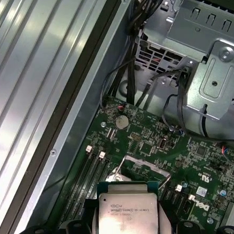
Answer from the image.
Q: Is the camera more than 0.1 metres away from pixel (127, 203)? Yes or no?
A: Yes
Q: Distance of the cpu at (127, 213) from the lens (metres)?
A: About 0.150 metres
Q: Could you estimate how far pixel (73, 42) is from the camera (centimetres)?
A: About 35.7 centimetres
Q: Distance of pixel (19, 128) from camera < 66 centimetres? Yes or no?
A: Yes
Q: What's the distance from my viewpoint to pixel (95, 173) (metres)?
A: About 0.304 metres
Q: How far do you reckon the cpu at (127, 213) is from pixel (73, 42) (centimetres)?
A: About 29.7 centimetres
